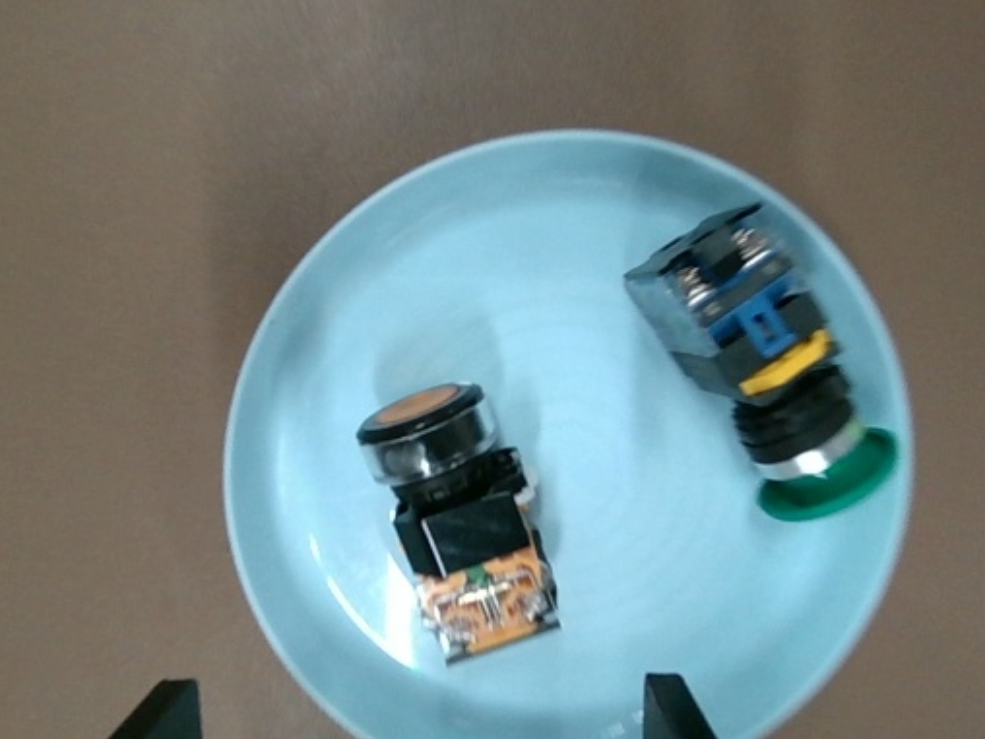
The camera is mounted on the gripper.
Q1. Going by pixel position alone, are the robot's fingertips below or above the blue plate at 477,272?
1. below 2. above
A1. 1

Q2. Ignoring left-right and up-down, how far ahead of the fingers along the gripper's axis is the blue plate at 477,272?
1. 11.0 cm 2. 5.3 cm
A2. 2

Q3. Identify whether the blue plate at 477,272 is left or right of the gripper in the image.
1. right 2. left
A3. 1

